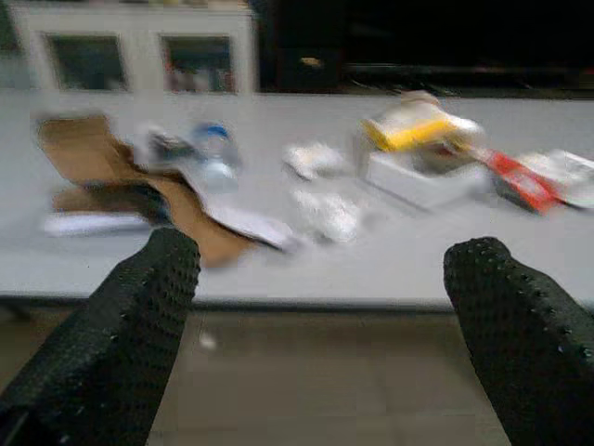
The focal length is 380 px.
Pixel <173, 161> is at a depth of 0.488 m.
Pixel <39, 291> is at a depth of 0.286 m.
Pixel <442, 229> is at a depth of 0.372 m.
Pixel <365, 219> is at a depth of 0.364 m.
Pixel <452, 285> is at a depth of 0.099 m.
